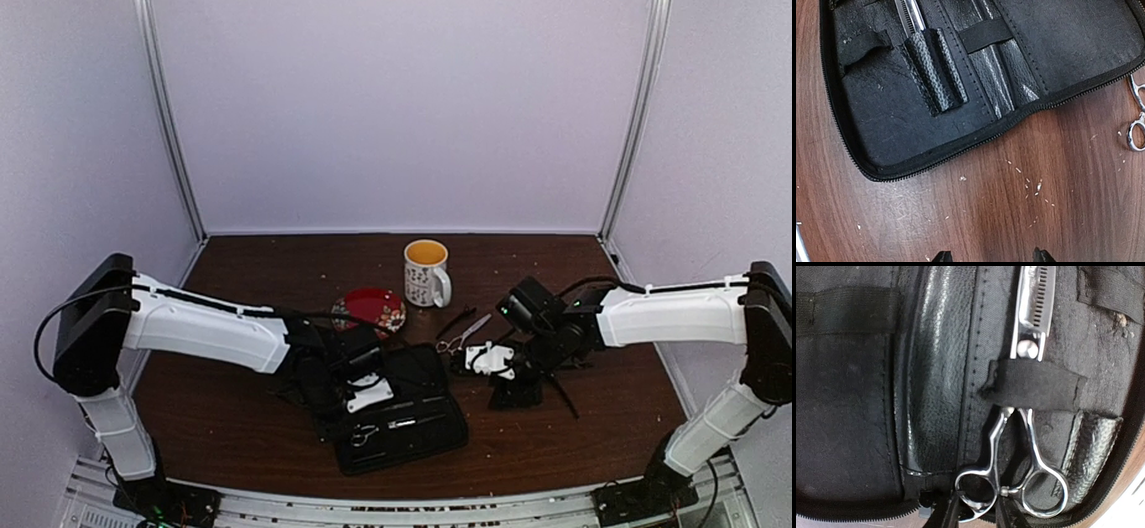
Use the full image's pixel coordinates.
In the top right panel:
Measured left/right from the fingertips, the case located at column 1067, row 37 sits 1.8 in to the right.
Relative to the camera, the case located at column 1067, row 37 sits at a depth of 4.4 in.
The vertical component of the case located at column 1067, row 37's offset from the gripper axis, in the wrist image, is 4.1 in up.
